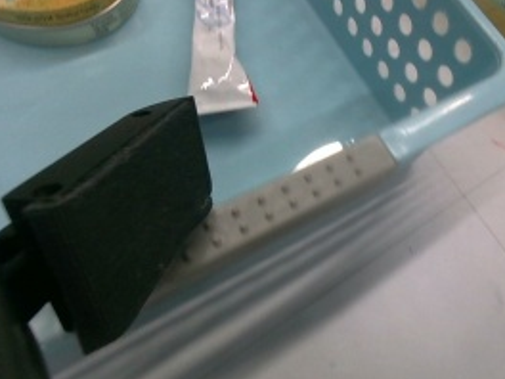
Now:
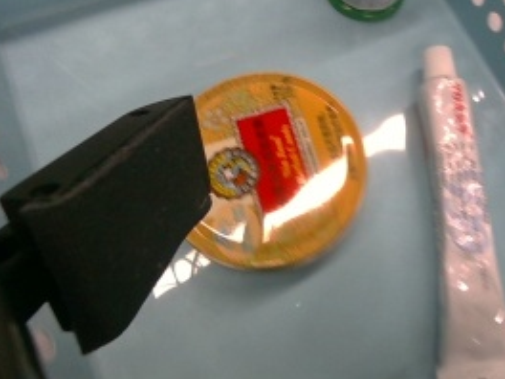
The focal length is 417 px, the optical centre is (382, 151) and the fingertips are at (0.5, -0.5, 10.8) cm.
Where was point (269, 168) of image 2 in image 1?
out of view
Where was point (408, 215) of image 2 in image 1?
[180, 24]
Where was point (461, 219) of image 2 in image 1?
[208, 7]
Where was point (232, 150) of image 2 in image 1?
out of view
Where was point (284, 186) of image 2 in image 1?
out of view
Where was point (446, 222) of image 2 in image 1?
[195, 9]
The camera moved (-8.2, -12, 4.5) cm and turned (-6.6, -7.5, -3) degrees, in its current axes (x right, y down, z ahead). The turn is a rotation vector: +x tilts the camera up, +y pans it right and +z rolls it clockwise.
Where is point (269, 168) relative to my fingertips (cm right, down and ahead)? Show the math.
Match in image 1: out of view, so can't triangulate
Depth by eye ~ 14.2 cm
Right of the camera = (x - centre x) * depth / focal length = (269 - 382) * 14.2 / 417 = -3.8 cm
Down from the camera = (y - centre y) * depth / focal length = (168 - 151) * 14.2 / 417 = 0.6 cm
From the fingertips = (right, down, depth) - fingertips = (-3.8, 0.6, 14.2) - (0.5, -0.5, 10.8) = (-4.3, 1.1, 3.4) cm
Between the fingers? no
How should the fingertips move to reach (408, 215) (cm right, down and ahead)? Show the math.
Match in image 1: (180, 24)
Lens distortion: small
Without the rotation = (180, 24) rotated by (6.6, 7.5, 3) degrees = (245, -31)
Parallax in y = -31 - 215 = -246 px
Pixels from centre = -31 - 151 = -182 px
Depth = (focal length * move down - pixels from centre * move ahead) / parallax = (417 * (-12) - (-182) * 4.5) / (-246) = (-5004 - (-819)) / (-246) = -4185 / (-246) = 17.0 cm
Right of the camera = (x - centre x) * depth / focal length = (408 - 382) * 17.0 / 417 = 1.1 cm
Down from the camera = (y - centre y) * depth / focal length = (215 - 151) * 17.0 / 417 = 2.6 cm
From the fingertips = (right, down, depth) - fingertips = (1.1, 2.6, 17.0) - (0.5, -0.5, 10.8) = (0.6, 3.1, 6.2) cm
Between the fingers? no
